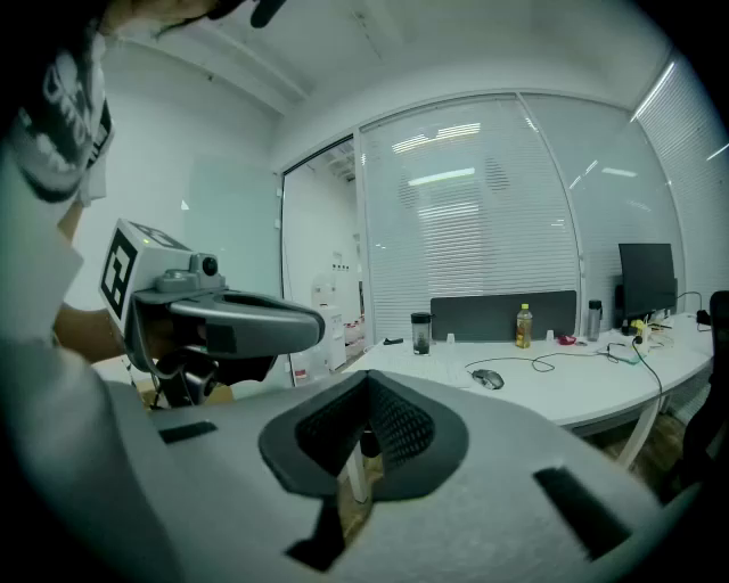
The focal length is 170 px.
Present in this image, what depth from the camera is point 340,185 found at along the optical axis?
3007 millimetres

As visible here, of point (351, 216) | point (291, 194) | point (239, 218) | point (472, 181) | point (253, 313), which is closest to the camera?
point (253, 313)

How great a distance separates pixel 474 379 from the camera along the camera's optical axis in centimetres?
48.6

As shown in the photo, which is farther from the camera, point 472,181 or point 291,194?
point 291,194

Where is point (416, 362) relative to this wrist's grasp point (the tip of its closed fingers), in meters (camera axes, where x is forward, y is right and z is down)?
(0.579, 0.222, 0.272)

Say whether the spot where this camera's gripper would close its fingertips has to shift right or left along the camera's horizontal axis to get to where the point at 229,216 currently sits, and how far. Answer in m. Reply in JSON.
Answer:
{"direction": "left", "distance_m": 1.136}

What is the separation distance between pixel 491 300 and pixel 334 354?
1.96 m

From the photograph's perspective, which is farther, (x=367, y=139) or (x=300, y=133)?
(x=300, y=133)

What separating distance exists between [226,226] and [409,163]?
4.851 feet

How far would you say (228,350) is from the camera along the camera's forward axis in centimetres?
8.5

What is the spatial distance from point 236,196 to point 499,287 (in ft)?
6.73

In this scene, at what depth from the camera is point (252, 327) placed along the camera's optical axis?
0.300 feet

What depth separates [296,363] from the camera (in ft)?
5.47

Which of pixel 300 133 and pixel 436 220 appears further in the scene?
pixel 300 133

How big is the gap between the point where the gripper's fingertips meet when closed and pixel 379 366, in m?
0.64

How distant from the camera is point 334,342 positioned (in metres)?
2.21

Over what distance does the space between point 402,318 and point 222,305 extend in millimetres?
995

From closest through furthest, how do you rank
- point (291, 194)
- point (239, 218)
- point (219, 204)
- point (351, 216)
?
point (219, 204), point (239, 218), point (291, 194), point (351, 216)

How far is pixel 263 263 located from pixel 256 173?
91.1 cm

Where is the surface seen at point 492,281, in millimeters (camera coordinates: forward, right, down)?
(792, 672, -28)

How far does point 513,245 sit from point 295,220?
2.28 metres

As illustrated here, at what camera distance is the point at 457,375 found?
49.3cm

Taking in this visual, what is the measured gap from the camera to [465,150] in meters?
0.80

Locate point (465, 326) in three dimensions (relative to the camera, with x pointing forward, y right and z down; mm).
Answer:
(824, 525, 208)

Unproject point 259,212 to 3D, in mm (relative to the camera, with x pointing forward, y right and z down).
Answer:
(1383, -1002, -701)

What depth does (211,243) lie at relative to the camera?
1.04 metres

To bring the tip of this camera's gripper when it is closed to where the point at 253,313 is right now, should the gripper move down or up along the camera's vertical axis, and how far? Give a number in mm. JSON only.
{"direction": "up", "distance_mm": 36}
